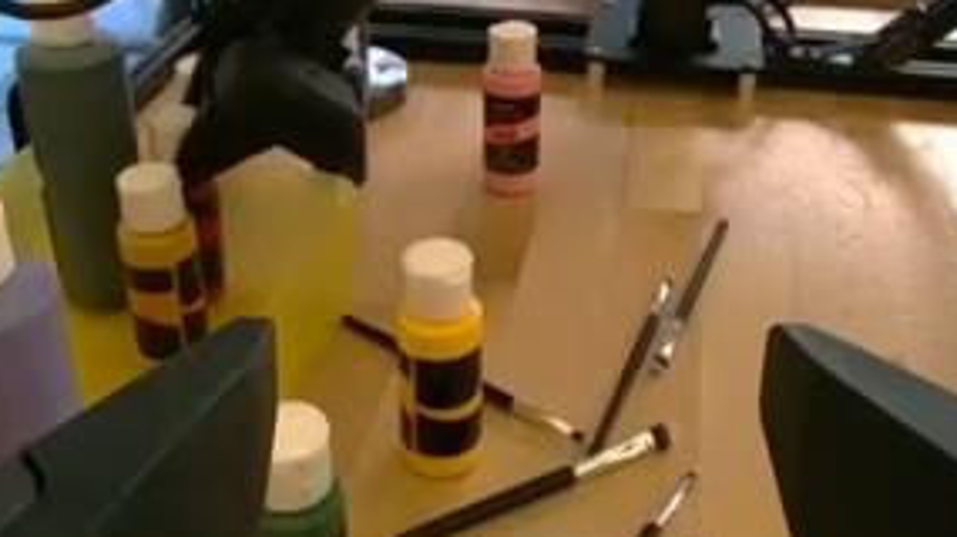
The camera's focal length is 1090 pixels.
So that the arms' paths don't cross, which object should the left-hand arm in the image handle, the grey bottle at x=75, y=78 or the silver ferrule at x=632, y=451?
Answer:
the grey bottle
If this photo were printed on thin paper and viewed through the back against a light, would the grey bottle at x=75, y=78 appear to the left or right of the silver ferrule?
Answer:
right
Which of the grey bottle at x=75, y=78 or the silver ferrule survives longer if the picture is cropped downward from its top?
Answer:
the silver ferrule
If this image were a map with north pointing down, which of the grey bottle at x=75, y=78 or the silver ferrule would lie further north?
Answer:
the silver ferrule
